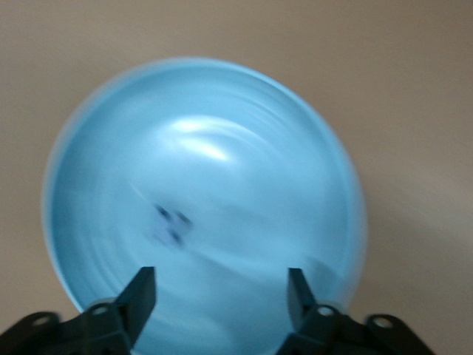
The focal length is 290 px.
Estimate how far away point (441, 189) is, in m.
0.181
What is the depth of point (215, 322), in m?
0.197
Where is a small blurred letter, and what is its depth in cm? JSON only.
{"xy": [170, 225], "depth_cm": 19.7}
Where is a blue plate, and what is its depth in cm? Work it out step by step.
Location: (222, 111)
Endpoints: (43, 206), (363, 206)
Apparent size = 363 - 43 = 320 px
Real size ≈ 21.1 cm
Depth = focal length * real size / apparent size = 290 * 21.1 / 320 = 19.1 cm
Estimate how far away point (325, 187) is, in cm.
17.4
